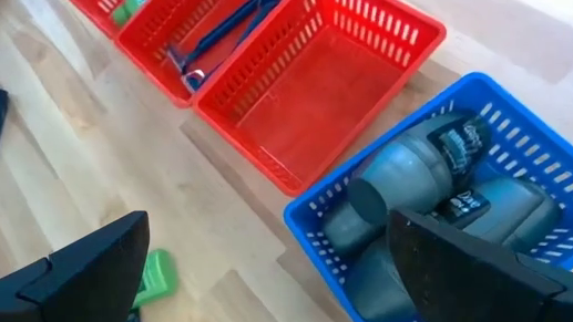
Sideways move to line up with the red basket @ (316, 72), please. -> 2.2 inches to the right
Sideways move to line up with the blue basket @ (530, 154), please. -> 6.5 inches to the right
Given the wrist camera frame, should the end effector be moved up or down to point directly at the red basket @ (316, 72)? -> Up
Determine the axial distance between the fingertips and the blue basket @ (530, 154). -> Roughly 4.4 inches
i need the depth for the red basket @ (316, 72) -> Roughly 12.4 inches
